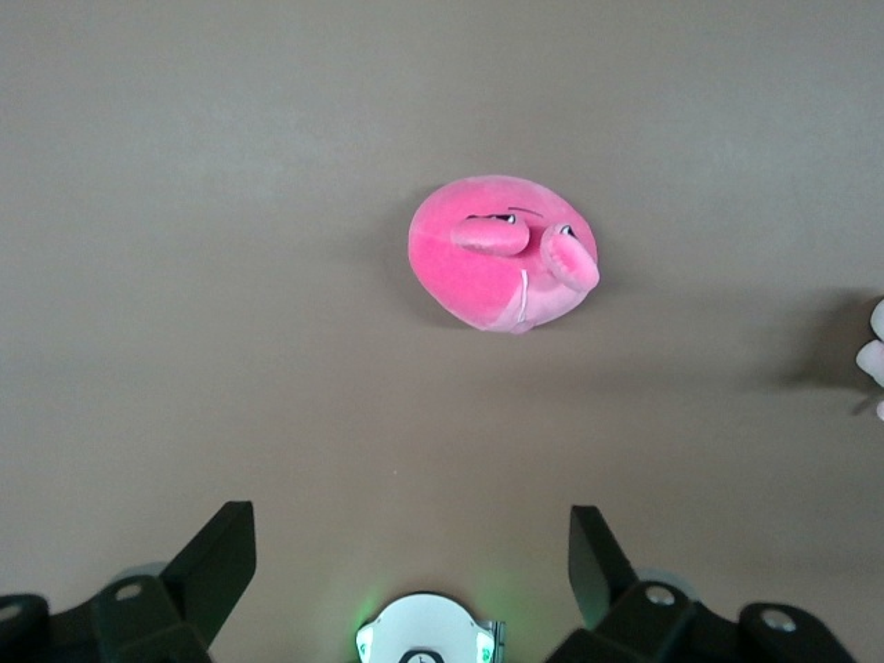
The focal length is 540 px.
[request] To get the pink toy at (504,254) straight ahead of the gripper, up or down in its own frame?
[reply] up
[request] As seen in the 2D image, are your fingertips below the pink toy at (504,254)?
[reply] yes
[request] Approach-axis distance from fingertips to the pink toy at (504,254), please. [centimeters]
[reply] 26.6 cm
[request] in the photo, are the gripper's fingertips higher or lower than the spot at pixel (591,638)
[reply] higher
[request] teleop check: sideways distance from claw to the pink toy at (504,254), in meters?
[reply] right by 0.056 m
